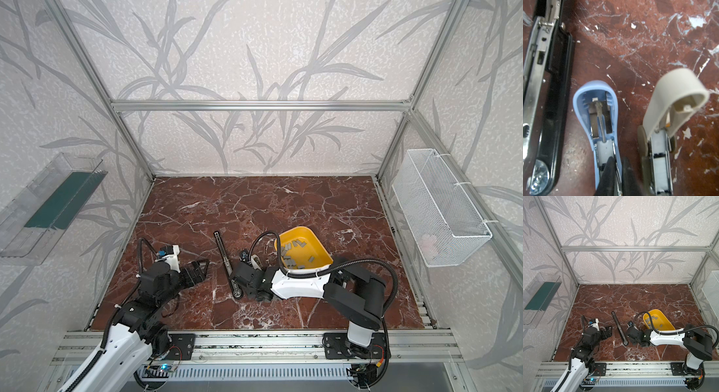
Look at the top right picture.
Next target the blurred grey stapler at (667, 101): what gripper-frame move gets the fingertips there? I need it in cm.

Right: 2.6 cm; up: 6.2 cm; back: 1.4 cm

